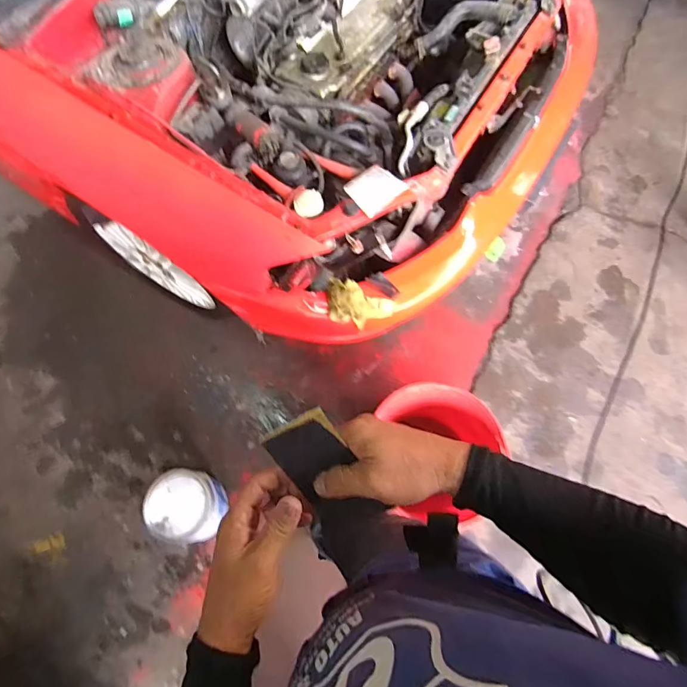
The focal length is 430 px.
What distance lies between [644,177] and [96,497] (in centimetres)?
213.6

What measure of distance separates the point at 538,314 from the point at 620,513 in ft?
4.03

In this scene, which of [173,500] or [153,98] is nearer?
[153,98]

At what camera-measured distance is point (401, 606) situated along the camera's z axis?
34.7 cm

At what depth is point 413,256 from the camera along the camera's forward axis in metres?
1.03

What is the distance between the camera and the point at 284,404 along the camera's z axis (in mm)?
1346

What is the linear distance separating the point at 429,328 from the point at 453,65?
84.3 centimetres

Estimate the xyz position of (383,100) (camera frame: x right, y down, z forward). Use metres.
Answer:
(0.108, -0.685, 1.111)

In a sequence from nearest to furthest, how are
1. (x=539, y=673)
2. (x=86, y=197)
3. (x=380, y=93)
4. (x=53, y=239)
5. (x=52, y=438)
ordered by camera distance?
(x=539, y=673) < (x=86, y=197) < (x=380, y=93) < (x=52, y=438) < (x=53, y=239)

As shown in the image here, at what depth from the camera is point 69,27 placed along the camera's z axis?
2.719 ft

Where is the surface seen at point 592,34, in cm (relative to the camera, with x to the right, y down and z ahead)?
(72.0, -91.0, 117.1)

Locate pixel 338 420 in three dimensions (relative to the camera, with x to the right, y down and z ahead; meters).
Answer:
(-0.026, 0.225, 1.385)

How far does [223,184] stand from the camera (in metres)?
0.80

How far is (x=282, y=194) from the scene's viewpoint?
0.87 meters

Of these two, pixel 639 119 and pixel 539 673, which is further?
pixel 639 119

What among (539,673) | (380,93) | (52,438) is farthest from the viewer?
(52,438)

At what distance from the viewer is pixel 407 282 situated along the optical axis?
3.303 ft

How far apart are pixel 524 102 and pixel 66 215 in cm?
138.7

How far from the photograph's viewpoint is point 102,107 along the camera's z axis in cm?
77.7

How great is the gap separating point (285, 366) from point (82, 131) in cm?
84.9

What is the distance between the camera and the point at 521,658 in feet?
0.78

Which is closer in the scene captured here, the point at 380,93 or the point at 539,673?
the point at 539,673

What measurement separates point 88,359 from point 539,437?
1.46 m
